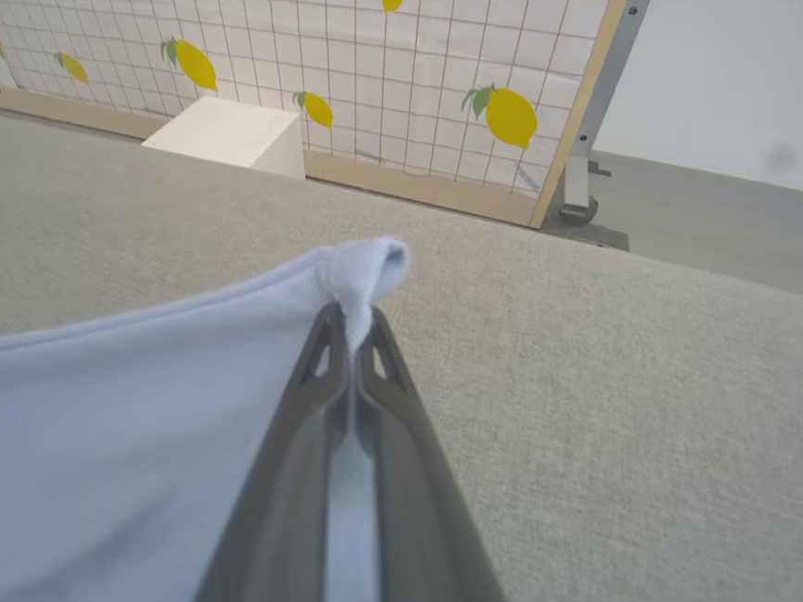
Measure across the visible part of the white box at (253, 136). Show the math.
Actual size ≈ 24.7 cm
Edges: (172, 119), (302, 147)
Size in the image = √((302 - 172)² + (147 - 119)²) = 133 px
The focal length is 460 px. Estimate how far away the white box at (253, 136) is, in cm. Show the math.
Depth = focal length · actual size / size in the image = 460 · 24.7 / 133 = 85.4 cm
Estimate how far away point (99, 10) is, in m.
0.87
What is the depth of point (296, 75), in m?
0.81
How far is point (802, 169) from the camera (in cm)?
74.5
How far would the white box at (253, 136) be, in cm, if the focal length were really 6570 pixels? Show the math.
Depth = focal length · actual size / size in the image = 6570 · 24.7 / 133 = 1220.1 cm
